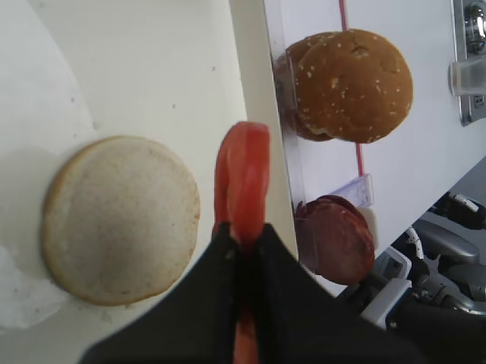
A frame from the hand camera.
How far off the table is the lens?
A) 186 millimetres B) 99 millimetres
A
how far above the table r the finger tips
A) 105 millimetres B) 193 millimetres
A
